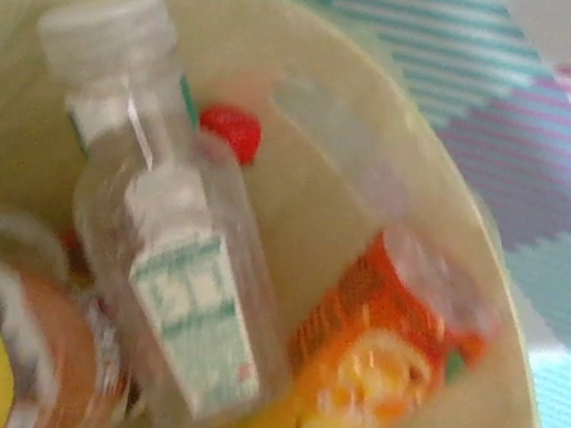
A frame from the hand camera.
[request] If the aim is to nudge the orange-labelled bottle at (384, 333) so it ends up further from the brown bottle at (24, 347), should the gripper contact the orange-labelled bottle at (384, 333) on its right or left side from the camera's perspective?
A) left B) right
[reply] A) left
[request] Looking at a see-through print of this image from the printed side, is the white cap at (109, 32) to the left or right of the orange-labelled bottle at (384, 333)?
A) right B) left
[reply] B) left
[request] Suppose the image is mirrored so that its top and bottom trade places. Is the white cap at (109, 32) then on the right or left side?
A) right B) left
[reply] B) left
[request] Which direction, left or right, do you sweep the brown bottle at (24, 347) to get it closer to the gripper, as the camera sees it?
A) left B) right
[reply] B) right
